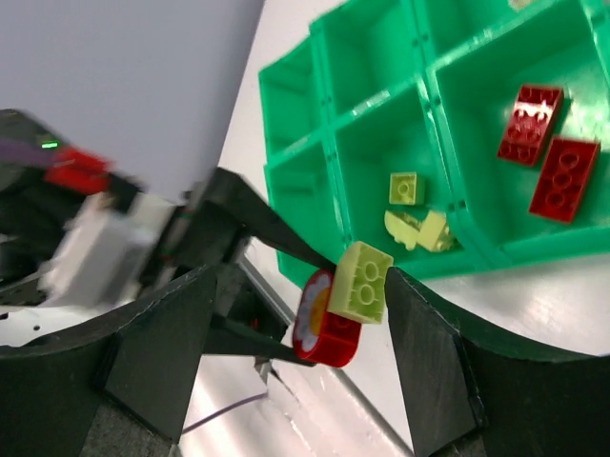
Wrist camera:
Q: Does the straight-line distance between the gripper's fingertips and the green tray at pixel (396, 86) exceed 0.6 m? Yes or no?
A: No.
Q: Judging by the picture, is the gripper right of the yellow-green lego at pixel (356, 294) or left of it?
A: left
